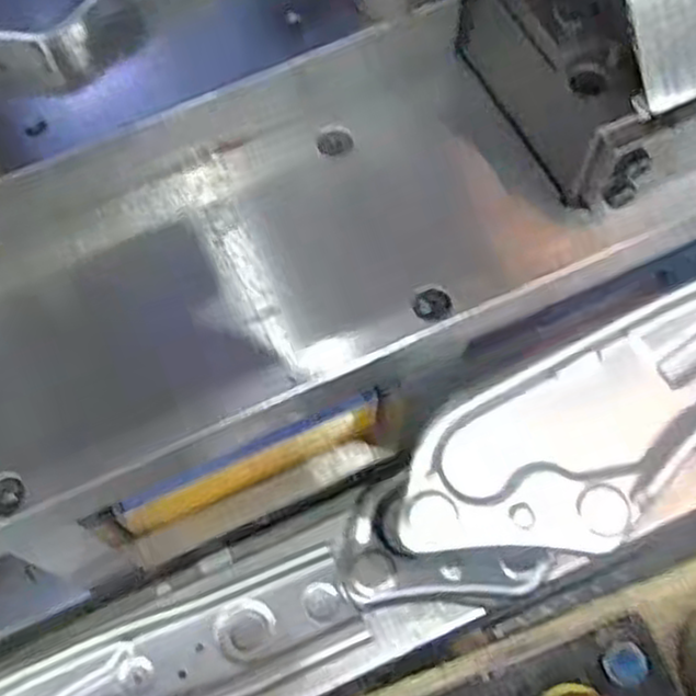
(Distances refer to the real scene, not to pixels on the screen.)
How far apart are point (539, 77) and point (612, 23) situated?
4.3 centimetres

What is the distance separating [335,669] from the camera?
593 millimetres

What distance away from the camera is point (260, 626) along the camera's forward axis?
0.589 m

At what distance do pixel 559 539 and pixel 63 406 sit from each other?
1.048 ft

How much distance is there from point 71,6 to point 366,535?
14.92 inches

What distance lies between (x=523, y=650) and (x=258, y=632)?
19.5 centimetres

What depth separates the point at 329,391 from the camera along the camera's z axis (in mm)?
606

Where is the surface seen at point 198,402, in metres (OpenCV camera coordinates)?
(-0.108, 0.040, 0.583)

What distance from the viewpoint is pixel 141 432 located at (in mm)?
568

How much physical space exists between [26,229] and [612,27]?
34.3 centimetres

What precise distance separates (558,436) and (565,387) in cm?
3.1

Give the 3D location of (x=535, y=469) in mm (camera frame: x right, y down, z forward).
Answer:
(109, 73, 497)

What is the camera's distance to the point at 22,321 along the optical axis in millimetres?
502

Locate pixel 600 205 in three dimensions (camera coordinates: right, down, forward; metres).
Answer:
(0.136, -0.077, 0.466)

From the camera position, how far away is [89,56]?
1.528 feet

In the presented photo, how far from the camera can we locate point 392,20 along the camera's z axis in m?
0.473

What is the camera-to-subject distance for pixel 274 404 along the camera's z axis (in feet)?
1.974

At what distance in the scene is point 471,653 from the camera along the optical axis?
609mm
